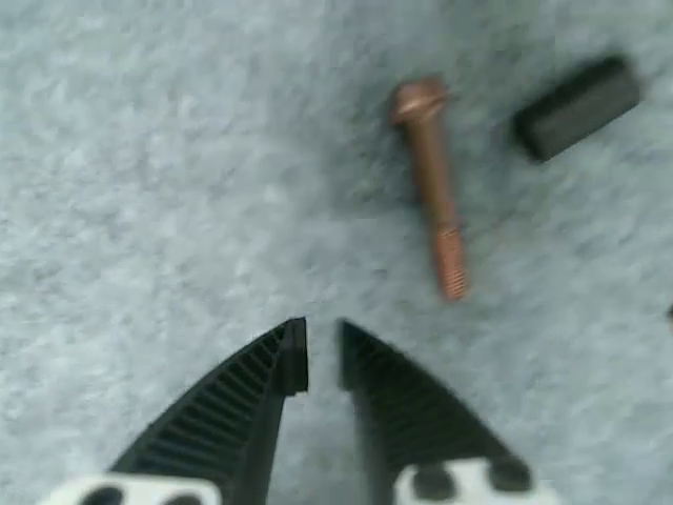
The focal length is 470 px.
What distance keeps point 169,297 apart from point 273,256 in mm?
41

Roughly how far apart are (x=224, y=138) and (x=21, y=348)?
107mm

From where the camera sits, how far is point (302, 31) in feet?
0.490

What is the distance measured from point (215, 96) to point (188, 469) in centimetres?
11.4

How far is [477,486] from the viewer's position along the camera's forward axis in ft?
0.242

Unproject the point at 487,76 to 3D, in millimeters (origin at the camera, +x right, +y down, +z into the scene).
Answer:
(50, -58, 156)

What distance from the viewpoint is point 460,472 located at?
0.251 feet

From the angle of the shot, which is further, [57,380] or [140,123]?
[57,380]

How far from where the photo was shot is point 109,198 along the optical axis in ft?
0.525

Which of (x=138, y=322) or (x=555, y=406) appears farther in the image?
(x=555, y=406)

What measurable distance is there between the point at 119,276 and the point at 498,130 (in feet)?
0.462

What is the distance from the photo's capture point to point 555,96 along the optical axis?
14.6 centimetres

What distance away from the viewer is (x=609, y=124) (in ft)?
0.534

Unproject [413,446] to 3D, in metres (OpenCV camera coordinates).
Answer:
(0.014, 0.034, 0.084)

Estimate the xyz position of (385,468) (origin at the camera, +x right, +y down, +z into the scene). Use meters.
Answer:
(0.008, 0.036, 0.080)

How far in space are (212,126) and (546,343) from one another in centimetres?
14.7

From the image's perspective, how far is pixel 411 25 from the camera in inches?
5.93

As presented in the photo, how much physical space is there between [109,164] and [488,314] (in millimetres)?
144

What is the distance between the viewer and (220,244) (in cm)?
16.7

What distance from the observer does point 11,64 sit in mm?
147

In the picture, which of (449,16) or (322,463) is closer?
(449,16)

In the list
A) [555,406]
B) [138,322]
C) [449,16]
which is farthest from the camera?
[555,406]

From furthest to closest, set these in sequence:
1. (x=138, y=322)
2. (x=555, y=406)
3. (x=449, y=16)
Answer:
1. (x=555, y=406)
2. (x=138, y=322)
3. (x=449, y=16)
